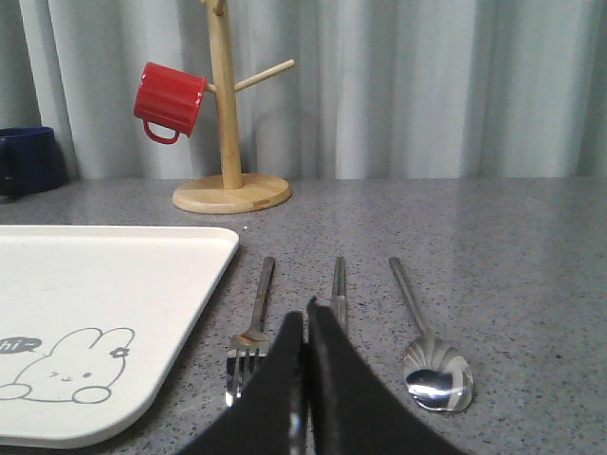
How far forward until the jaws are level with the fork handle at column 260, row 305?
Answer: 0.196m
Relative to the TCP, is the fork handle at column 260, row 305 off to the right?
Answer: no
